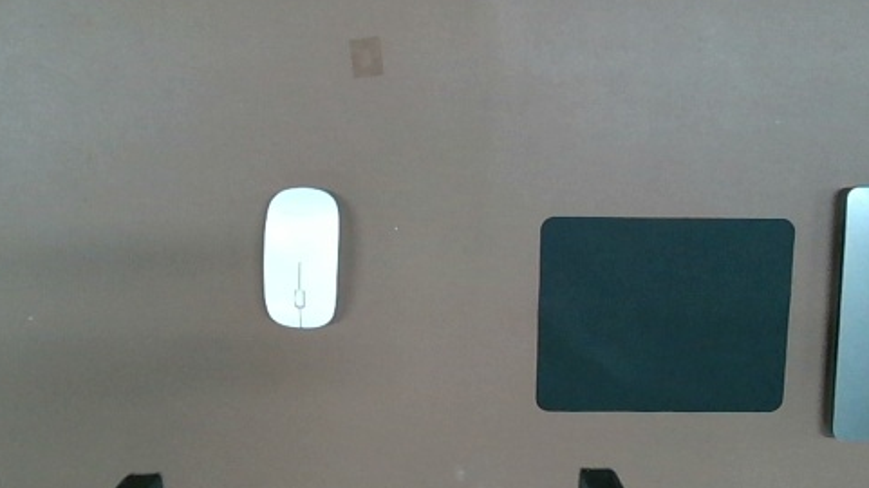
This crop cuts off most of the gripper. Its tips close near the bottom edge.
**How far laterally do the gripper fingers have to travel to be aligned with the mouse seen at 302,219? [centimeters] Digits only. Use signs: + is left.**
8.2

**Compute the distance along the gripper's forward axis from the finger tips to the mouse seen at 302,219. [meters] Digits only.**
0.387

